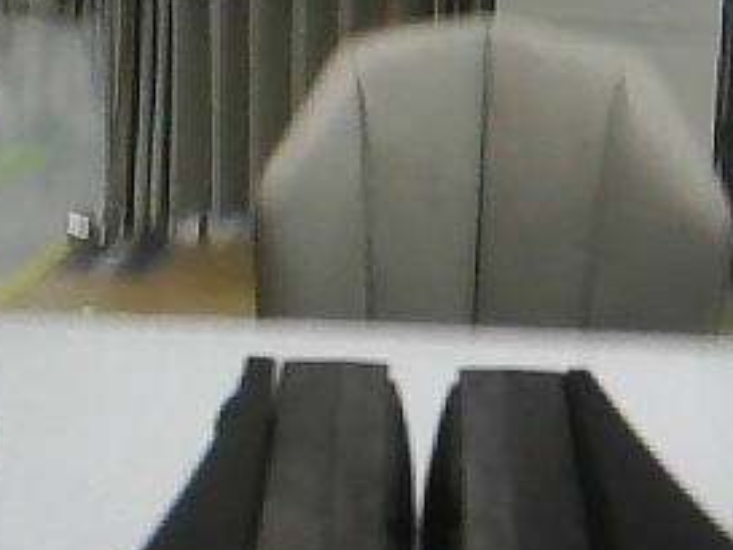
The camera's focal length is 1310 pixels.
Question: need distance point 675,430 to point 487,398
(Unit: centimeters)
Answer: 67.7

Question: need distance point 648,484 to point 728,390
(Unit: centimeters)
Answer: 76.1

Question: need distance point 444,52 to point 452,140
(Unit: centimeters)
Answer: 9.4

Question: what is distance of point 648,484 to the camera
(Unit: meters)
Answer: 0.092

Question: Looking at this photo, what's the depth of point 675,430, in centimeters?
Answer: 76.0

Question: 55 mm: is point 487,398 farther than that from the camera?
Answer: Yes.

